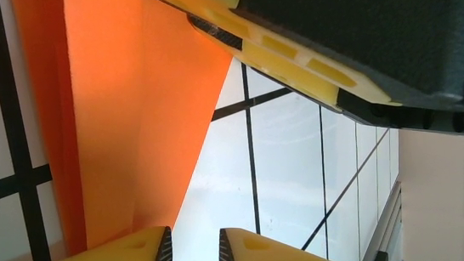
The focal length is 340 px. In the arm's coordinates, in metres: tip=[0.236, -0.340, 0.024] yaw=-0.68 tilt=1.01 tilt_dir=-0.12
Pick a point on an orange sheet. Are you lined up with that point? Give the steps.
Orange sheet: at (145, 80)
Spot straight below the gripper: (152, 231)
Offset right in the picture ≈ -0.006 m
Offset up in the picture ≈ 0.045 m
Picture right, in the arm's axes = (cos(yaw), sin(yaw)) = (cos(-0.68), sin(-0.68)) = (0.778, -0.629)
Picture up, in the arm's axes = (-sin(yaw), cos(yaw)) = (0.629, 0.778)
Move = offset right · picture right + offset up · picture up = -0.006 · (0.778, -0.629) + 0.045 · (0.629, 0.778) = (0.024, 0.039) m
Target = tip + move = (0.236, -0.340) + (0.024, 0.039) = (0.260, -0.301) m
Distance to move = √(0.024² + 0.039²) = 0.046 m
Lined up (within 0.02 m)? 0.046 ≥ 0.02, so no
